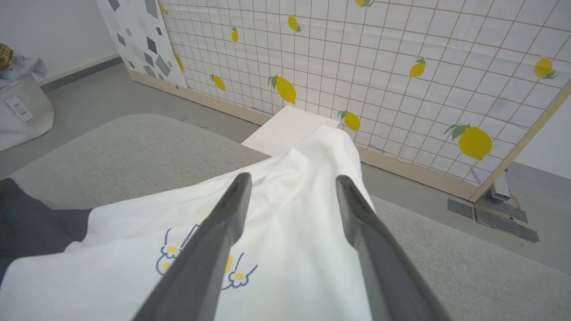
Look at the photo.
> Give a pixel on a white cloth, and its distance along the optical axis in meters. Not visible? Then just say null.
(290, 236), 0.176 m
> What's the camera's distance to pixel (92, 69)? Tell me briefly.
Maybe 1.504 m.
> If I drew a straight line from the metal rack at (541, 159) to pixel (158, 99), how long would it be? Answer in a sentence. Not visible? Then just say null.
null
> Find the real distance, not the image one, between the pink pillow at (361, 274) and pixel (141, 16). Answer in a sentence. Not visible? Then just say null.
null
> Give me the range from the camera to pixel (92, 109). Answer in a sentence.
It's roughly 1.181 m from the lens.
